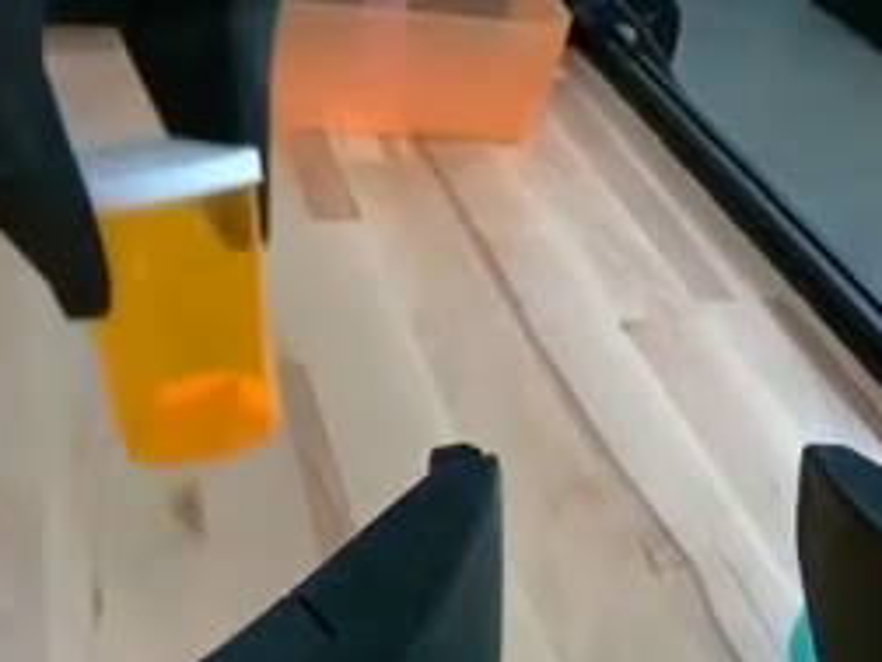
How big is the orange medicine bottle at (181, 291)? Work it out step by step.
Real size: about 7.5 cm
Edge pixels: (167, 140), (198, 460)
Size in pixels = sqrt((198 - 167)^2 + (460 - 140)^2) = 321 px
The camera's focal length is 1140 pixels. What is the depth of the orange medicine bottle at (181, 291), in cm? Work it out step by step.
Distance from the camera = focal length * real size / size in pixels = 1140 * 7.5 / 321 = 26.6 cm
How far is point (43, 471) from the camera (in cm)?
34.2
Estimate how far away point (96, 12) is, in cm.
60.6
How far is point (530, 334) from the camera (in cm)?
45.1
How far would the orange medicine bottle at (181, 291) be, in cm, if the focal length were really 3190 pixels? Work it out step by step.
Distance from the camera = focal length * real size / size in pixels = 3190 * 7.5 / 321 = 74.5 cm
